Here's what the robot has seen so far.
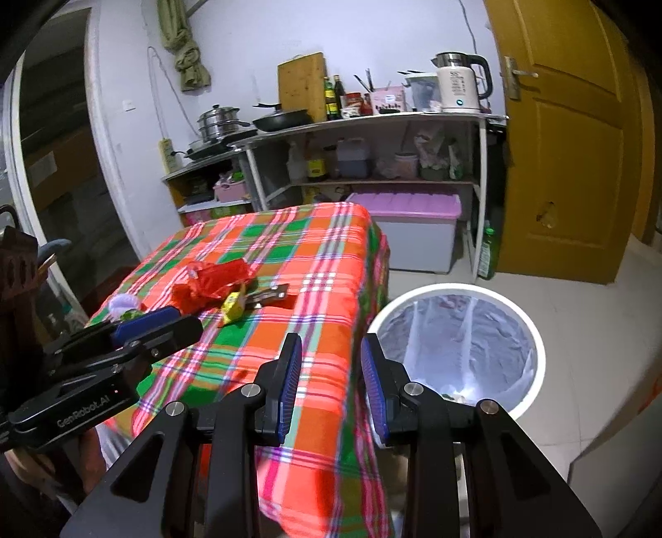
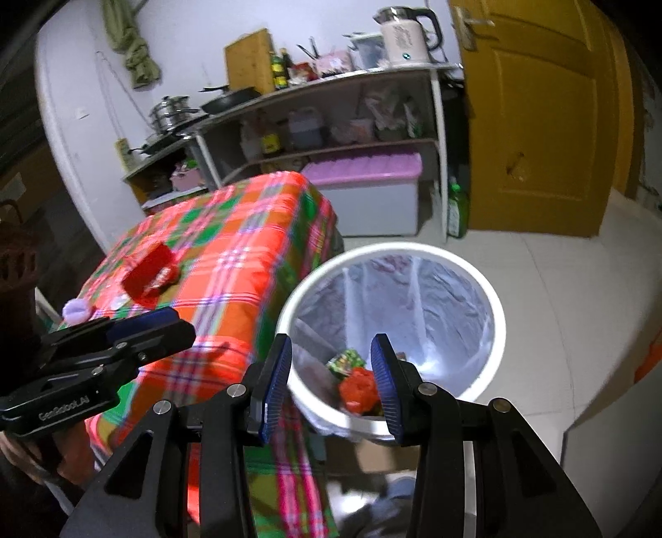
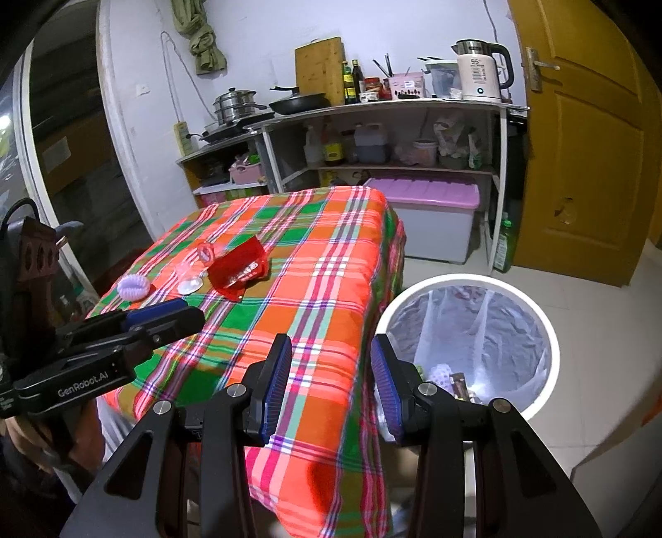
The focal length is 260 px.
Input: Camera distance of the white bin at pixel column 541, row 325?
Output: The estimated depth of the white bin at pixel column 541, row 325 from the camera is 24.6 centimetres.
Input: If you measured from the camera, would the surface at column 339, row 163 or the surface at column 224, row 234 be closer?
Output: In this photo, of the surface at column 339, row 163 and the surface at column 224, row 234, the one closer to the camera is the surface at column 224, row 234.
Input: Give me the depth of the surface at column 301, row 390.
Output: The surface at column 301, row 390 lies at roughly 21.2 centimetres from the camera.
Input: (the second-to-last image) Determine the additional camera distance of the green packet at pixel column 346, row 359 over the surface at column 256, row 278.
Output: Compared with the surface at column 256, row 278, the green packet at pixel column 346, row 359 is farther from the lens by 8.3 centimetres.
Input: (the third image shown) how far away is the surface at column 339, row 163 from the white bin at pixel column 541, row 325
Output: The Euclidean distance from the white bin at pixel column 541, row 325 to the surface at column 339, row 163 measures 126.8 centimetres.
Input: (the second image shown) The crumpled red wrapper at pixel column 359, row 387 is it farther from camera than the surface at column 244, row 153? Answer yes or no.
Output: No
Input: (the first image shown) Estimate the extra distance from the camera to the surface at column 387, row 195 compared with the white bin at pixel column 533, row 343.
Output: From the camera, the surface at column 387, row 195 is more distant than the white bin at pixel column 533, row 343 by 92.1 centimetres.
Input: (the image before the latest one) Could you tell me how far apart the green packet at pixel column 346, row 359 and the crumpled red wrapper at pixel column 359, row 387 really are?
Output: The distance separating the green packet at pixel column 346, row 359 and the crumpled red wrapper at pixel column 359, row 387 is roughly 9.4 centimetres.
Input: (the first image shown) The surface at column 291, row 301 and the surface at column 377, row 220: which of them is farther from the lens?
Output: Of the surface at column 291, row 301 and the surface at column 377, row 220, the more distant from the viewpoint is the surface at column 377, row 220.
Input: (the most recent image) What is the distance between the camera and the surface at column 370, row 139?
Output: The range from the camera to the surface at column 370, row 139 is 111.6 centimetres.
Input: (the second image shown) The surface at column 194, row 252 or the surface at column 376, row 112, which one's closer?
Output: Comparing how far the surface at column 376, row 112 and the surface at column 194, row 252 are from the camera, the nearer is the surface at column 194, row 252.
